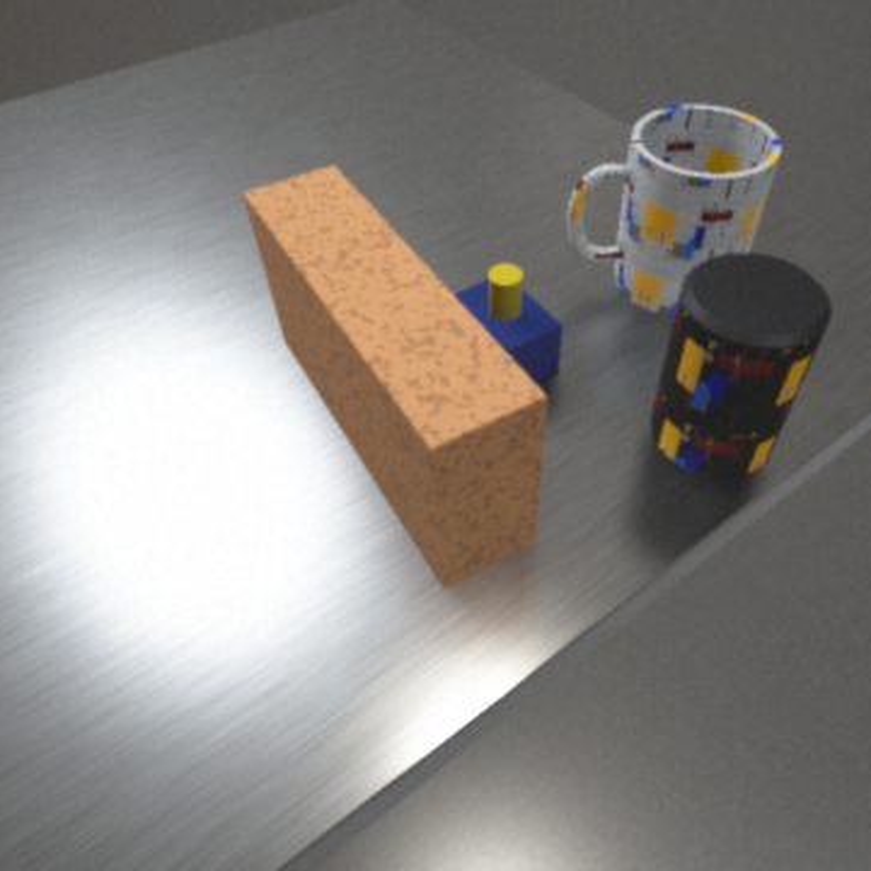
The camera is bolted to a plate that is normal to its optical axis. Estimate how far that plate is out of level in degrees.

41

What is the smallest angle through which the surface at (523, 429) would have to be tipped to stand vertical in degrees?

0

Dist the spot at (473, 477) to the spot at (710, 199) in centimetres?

25.2

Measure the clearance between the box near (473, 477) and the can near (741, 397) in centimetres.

9.8

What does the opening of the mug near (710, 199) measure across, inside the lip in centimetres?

8.4

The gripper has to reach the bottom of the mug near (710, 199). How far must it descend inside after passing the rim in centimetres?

10.0

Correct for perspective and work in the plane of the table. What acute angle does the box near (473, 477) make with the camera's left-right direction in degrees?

61

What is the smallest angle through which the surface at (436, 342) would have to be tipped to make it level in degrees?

0

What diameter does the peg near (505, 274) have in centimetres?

2.1

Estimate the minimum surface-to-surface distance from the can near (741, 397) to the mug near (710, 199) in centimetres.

7.2

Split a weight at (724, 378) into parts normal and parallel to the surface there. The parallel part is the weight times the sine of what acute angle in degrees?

90

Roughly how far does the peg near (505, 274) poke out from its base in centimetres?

2.8

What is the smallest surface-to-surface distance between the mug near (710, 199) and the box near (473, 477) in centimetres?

14.1

